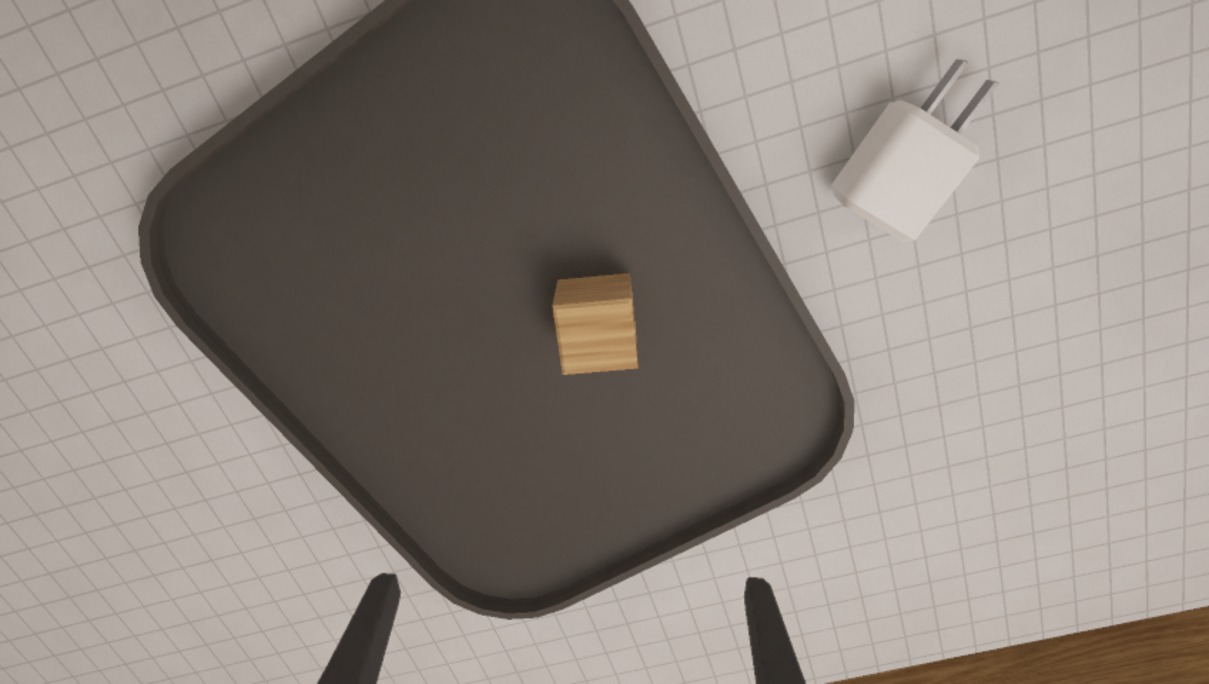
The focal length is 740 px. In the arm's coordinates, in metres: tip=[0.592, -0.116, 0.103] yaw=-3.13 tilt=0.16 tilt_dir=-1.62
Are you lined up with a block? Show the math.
Block: at (595, 324)
Where the gripper would land: (593, 306)
Error right in the image ≈ 0.001 m
Error up in the image ≈ -0.007 m
Image right, in the arm's axes = (cos(yaw), sin(yaw)) = (cos(-3.13), sin(-3.13)) = (-1.000, -0.012)
Image up, in the arm's axes = (-sin(yaw), cos(yaw)) = (0.012, -1.000)
Move = error right · image right + error up · image up = 0.001 · (-1.000, -0.012) + (-0.007) · (0.012, -1.000) = (-0.001, 0.007) m
Target = tip + move = (0.592, -0.116) + (-0.001, 0.007) = (0.591, -0.109) m
Length of the move = √((-0.001)² + 0.007²) = 0.007 m
Lined up (within 0.02 m)? 0.007 < 0.02, so yes
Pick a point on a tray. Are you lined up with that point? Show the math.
Tray: at (441, 278)
Where the gripper would land: (593, 306)
Error right in the image ≈ -0.058 m
Error up in the image ≈ 0.000 m
Image right, in the arm's axes = (cos(yaw), sin(yaw)) = (cos(-3.13), sin(-3.13)) = (-1.000, -0.012)
Image up, in the arm's axes = (-sin(yaw), cos(yaw)) = (0.012, -1.000)
Move = error right · image right + error up · image up = -0.058 · (-1.000, -0.012) + 0.000 · (0.012, -1.000) = (0.058, 0.001) m
Target = tip + move = (0.592, -0.116) + (0.058, 0.001) = (0.650, -0.115) m
Length of the move = √(0.058² + 0.001²) = 0.058 m
Lined up (within 0.02 m)? 0.058 ≥ 0.02, so no
